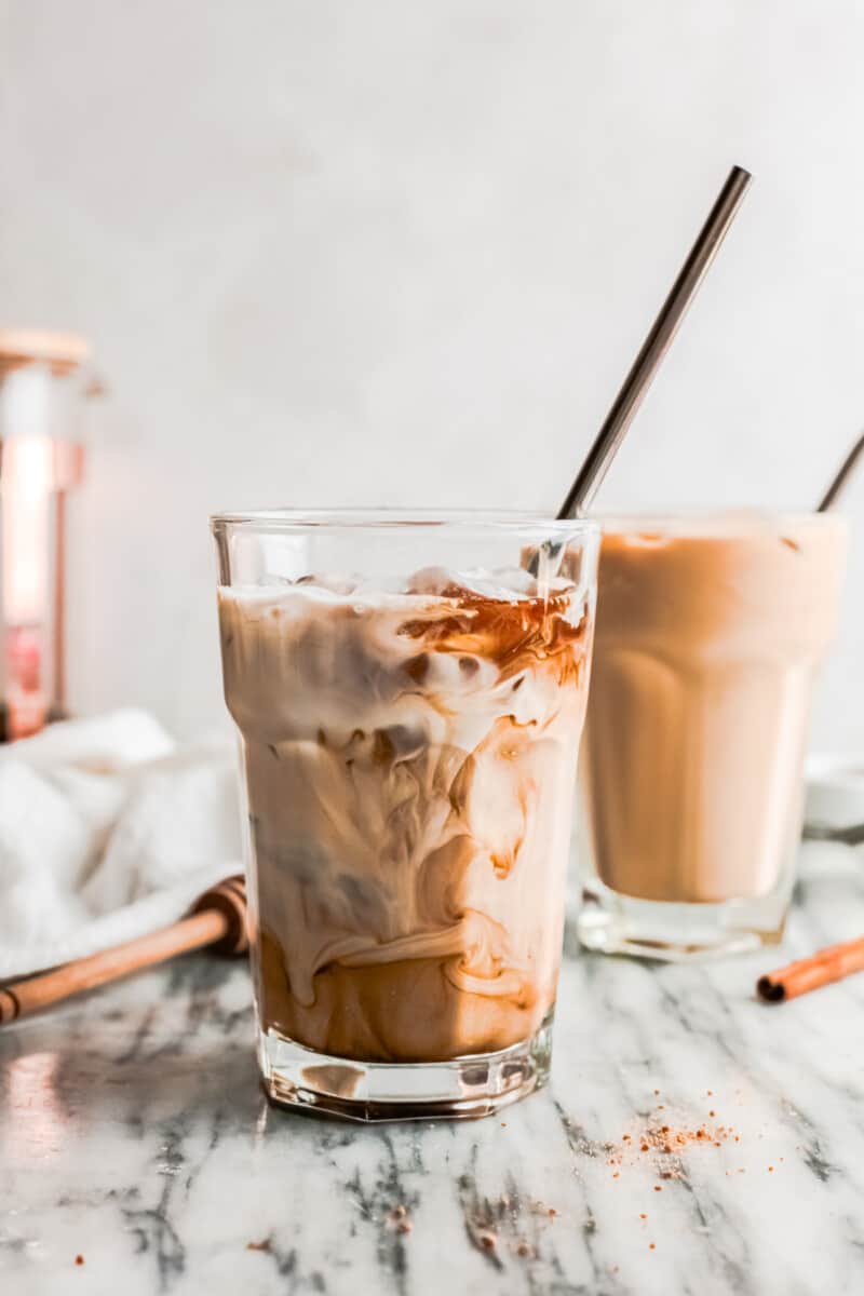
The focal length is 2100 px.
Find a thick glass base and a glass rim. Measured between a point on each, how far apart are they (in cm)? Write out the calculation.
Thick glass base: pixel (403, 1080), depth ≈ 47.2 cm
Glass rim: pixel (404, 523), depth ≈ 46.2 cm
Offset in the image plane ≈ 12.5 cm
Depth offset = 47.2 - 46.2 = 1.0 cm
Distance = √(offset in the image plane² + depth offset²) = √(12.5² + 1.0²) = 12.5 cm
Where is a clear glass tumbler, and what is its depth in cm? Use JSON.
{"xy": [408, 796], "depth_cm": 46.5}
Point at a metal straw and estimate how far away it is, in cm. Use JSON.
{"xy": [657, 345], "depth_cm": 48.9}
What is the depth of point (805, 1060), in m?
0.52
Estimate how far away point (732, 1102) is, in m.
0.49
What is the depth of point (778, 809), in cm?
59.3
